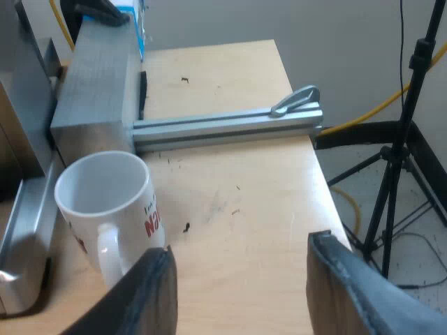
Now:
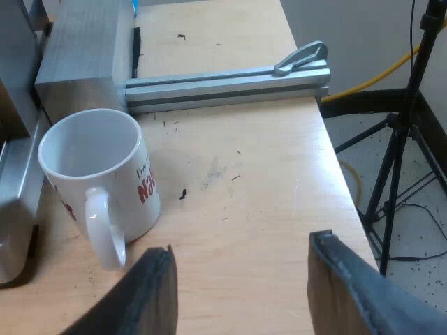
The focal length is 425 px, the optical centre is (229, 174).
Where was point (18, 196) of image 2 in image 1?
[34, 231]
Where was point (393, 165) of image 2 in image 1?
[389, 195]
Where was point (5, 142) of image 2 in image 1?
[22, 181]
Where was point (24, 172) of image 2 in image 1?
[39, 208]
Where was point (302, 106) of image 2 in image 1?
[297, 144]
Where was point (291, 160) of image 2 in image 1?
[287, 195]
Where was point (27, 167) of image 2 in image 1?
[42, 204]
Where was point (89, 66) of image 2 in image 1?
[100, 111]
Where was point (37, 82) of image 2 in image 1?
[52, 126]
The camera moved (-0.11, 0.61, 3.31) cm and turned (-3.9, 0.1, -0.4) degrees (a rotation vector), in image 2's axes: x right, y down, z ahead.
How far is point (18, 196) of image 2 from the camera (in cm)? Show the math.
Match in image 1: (34, 231)
Lens distortion: small
With the camera's turn undone = (34, 231) rotated by (3.9, -0.1, 0.4) degrees = (34, 200)
Disparity in x = 34 − 18 = 16 px
Pixels from centre = 34 − 229 = -195 px
Depth = (focal length × move right − pixels from centre × move ahead) / disparity = (425 × (-0.11) − (-195) × 3.31) / 16 = (-46.75 − (-645.45)) / 16 = 598.7 / 16 = 37.4 cm
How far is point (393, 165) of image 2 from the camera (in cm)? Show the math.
Match in image 1: (389, 195)
Lens distortion: small
With the camera's turn undone = (389, 195) rotated by (3.9, -0.1, 0.4) degrees = (388, 167)
Disparity in x = 388 − 393 = -5 px, too small to triangulate
Depth ≈ 100.8 cm
